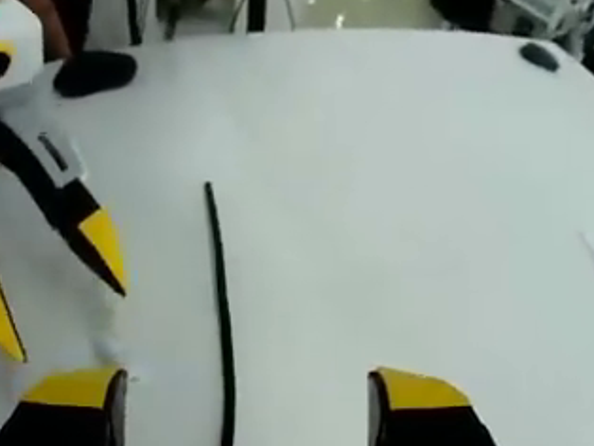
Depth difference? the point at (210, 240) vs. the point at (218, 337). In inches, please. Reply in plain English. Around 1.8 in, I think.
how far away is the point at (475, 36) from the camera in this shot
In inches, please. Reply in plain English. Maybe 27.7 in.
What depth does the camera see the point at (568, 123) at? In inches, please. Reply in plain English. Roughly 21.5 in.
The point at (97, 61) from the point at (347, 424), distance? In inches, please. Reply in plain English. About 17.1 in apart.
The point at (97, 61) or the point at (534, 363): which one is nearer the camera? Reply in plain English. Looks like the point at (534, 363).
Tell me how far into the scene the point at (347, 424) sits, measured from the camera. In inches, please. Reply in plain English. I'd say 9.0 in.
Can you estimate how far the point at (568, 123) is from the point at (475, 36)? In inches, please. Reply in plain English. Roughly 11.1 in in a straight line.
